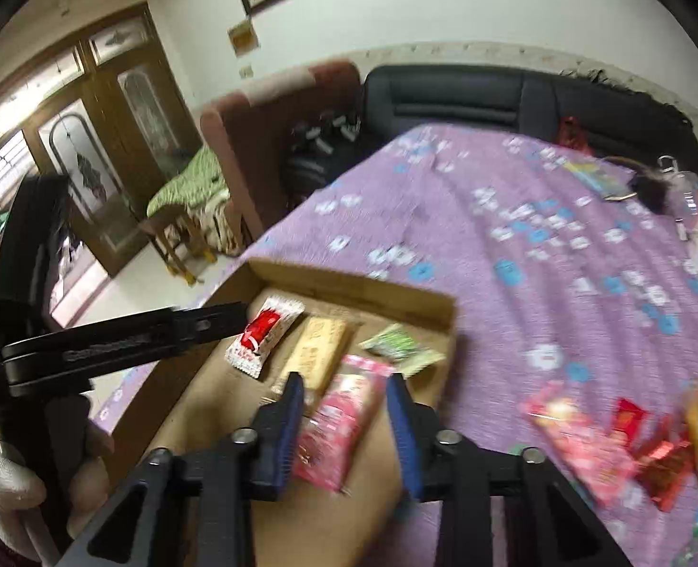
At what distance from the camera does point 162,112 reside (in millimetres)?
2177

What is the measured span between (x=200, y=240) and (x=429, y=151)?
168.7 cm

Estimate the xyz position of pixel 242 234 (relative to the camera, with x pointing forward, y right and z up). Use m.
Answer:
(1.463, -0.561, 0.267)

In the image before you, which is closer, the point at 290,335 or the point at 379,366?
the point at 379,366

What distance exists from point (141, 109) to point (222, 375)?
125.33 inches

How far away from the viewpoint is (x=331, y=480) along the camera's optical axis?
14.3cm

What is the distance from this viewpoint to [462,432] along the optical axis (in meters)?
0.159

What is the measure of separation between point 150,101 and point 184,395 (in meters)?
3.233

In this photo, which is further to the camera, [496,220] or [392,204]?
[392,204]

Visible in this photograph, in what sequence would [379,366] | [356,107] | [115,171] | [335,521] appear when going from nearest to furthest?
[335,521]
[379,366]
[356,107]
[115,171]

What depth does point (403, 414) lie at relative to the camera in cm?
9.0

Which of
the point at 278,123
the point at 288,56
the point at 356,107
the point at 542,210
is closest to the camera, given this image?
the point at 542,210

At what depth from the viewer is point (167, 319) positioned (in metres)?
0.098

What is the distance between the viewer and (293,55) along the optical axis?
1578mm

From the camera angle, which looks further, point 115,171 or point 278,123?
point 115,171

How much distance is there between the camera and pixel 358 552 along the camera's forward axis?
10.8 centimetres

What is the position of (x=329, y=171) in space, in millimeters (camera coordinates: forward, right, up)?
(1162, -82, 471)

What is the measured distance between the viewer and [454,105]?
1132 millimetres

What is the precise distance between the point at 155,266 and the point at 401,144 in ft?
7.694

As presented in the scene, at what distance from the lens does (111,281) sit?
221.4 centimetres

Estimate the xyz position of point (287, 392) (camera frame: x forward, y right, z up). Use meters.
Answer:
(0.100, -0.023, -0.040)

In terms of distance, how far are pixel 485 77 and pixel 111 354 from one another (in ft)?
4.960

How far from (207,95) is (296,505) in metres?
3.242
